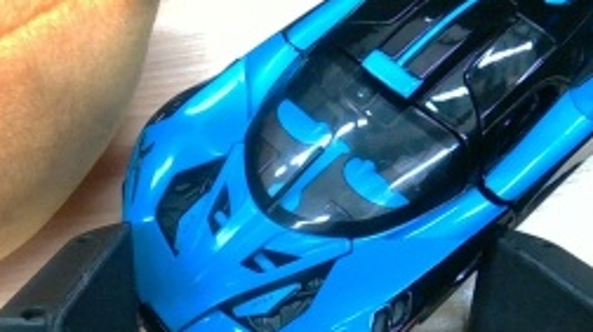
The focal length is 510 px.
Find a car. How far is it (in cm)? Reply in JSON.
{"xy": [335, 170], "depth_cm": 8.0}
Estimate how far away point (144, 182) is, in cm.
8.9
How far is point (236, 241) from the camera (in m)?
0.082
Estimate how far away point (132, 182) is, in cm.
9.0
